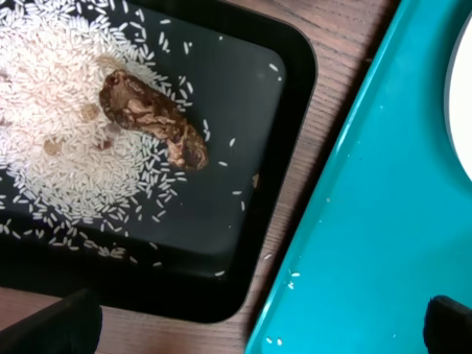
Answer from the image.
end effector centering move for the brown food scrap: left 2.4 inches / up 1.0 inches
